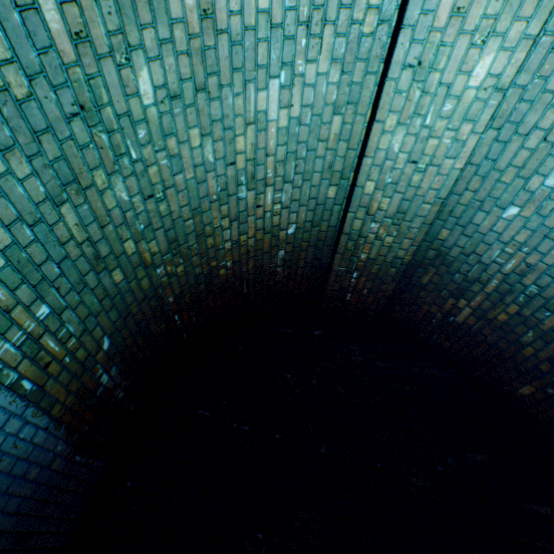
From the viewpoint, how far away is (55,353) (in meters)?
2.10

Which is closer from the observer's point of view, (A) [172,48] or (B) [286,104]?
(A) [172,48]

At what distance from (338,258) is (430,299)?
128 centimetres

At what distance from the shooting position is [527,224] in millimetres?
2897

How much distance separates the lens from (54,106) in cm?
152

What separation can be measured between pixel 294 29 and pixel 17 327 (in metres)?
2.52

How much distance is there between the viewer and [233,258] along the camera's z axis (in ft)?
11.6

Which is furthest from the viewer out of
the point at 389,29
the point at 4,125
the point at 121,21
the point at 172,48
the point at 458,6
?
the point at 389,29

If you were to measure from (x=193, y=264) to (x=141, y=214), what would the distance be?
0.93 meters

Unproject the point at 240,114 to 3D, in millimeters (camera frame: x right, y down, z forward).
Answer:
(-280, -1226, 2363)

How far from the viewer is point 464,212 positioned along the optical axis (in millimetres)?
3131

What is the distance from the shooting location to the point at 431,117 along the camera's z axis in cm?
247

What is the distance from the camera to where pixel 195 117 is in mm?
2185

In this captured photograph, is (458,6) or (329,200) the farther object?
(329,200)

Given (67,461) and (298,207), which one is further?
(298,207)

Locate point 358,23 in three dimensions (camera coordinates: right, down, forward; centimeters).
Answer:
(55, -171, 214)

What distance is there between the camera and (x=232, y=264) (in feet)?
11.9

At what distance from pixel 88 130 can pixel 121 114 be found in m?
0.22

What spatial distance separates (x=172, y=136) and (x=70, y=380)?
6.29ft

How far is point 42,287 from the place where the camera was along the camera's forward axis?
72.6 inches

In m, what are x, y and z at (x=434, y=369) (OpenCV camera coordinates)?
(2.05, 1.21, 4.39)

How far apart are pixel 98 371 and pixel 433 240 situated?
346 cm

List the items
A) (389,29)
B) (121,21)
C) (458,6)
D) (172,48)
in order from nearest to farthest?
(121,21) → (172,48) → (458,6) → (389,29)
